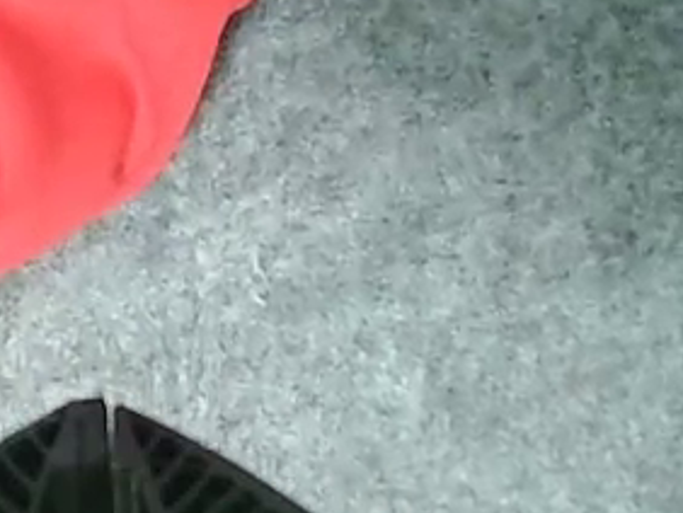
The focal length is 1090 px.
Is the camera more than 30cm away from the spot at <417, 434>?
no
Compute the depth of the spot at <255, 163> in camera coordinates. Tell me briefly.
The distance between the lens and the spot at <255, 163> is 21.1cm.
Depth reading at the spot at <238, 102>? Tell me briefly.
The distance between the lens and the spot at <238, 102> is 20.9cm.
